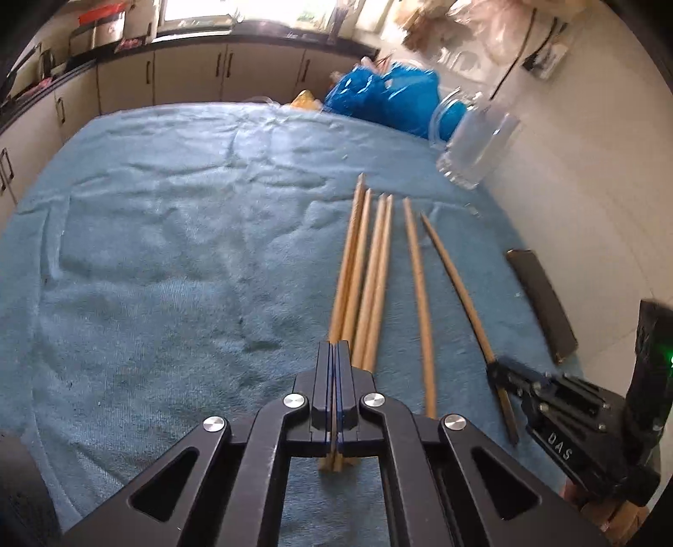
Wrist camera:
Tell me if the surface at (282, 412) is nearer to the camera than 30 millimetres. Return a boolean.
false
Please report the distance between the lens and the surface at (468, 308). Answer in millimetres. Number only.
202
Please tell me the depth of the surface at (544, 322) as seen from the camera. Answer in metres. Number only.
0.228
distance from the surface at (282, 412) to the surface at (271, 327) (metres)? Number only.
0.082
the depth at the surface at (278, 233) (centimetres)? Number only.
18.7
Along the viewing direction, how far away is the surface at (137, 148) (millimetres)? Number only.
200
